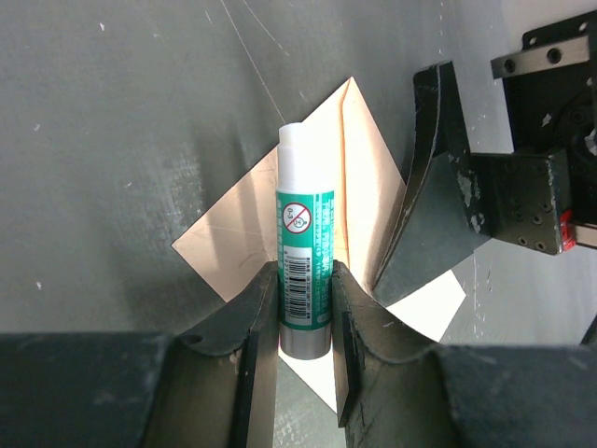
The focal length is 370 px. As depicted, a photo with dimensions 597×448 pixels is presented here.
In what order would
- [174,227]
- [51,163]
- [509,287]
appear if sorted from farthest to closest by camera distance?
[509,287], [174,227], [51,163]

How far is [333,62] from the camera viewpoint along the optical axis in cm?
16.9

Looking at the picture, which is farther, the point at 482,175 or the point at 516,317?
the point at 516,317

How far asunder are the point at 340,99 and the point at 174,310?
0.118 metres

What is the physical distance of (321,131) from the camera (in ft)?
0.544

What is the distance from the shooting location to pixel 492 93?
0.259 meters

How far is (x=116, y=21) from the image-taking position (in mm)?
115

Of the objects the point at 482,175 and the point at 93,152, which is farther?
the point at 482,175

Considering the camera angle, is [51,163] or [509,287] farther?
[509,287]

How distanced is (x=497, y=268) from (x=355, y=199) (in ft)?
0.526

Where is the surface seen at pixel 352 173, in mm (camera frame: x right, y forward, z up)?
(24, 179, 25)

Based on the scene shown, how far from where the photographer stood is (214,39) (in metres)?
0.135

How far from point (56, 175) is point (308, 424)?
14.7cm

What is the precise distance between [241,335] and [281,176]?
0.182 feet

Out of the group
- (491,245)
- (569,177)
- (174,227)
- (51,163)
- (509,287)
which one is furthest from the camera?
(509,287)

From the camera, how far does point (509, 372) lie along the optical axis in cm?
3.2

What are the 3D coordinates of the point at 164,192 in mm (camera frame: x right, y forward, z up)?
(-48, 127, 11)

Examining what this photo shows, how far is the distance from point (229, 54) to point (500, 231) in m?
0.165

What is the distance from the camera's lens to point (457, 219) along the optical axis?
0.628ft

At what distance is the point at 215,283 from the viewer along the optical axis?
0.457 ft

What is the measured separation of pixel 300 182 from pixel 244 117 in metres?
0.048

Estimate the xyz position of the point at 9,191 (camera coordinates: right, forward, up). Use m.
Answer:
(-0.083, 0.101, 0.009)

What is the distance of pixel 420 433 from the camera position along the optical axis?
0.039m
